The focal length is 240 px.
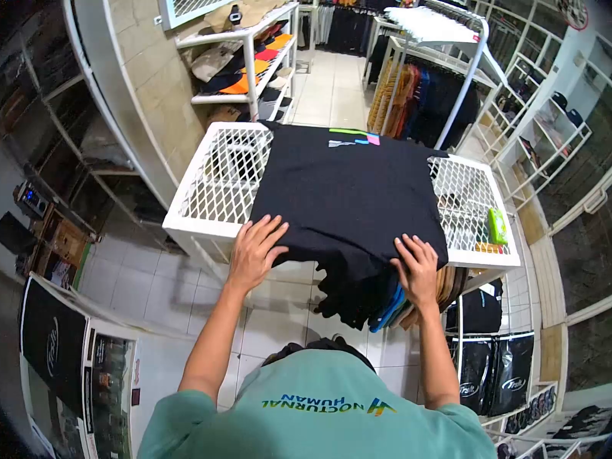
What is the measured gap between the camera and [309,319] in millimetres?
1403

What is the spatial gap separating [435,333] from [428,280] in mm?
118

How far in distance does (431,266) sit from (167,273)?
1.62m

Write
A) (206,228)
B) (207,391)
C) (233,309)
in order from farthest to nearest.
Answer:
(206,228) > (233,309) > (207,391)

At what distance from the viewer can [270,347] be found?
1306 mm

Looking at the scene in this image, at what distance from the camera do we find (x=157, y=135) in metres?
0.66

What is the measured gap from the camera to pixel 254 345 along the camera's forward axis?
1.30 metres

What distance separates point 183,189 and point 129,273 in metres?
1.33

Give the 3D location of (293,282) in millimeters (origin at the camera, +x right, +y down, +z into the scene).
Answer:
(-83, 338, 1482)

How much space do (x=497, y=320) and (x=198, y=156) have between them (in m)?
1.50

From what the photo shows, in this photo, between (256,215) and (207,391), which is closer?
(207,391)

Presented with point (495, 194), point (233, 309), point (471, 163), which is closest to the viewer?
point (233, 309)

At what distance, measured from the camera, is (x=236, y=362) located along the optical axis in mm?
1244

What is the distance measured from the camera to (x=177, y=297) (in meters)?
1.43

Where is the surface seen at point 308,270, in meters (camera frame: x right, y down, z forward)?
(0.015, 0.269, 1.528)

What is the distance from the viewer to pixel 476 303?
35.28 inches

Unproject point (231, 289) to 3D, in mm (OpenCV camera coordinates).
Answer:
(-152, 121, 451)

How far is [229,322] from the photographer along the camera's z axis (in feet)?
1.36

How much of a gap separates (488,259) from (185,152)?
3.517 feet

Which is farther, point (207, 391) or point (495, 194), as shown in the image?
point (495, 194)

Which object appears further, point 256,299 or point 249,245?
point 256,299

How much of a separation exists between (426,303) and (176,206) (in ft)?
2.03

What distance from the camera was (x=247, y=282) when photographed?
45.9cm
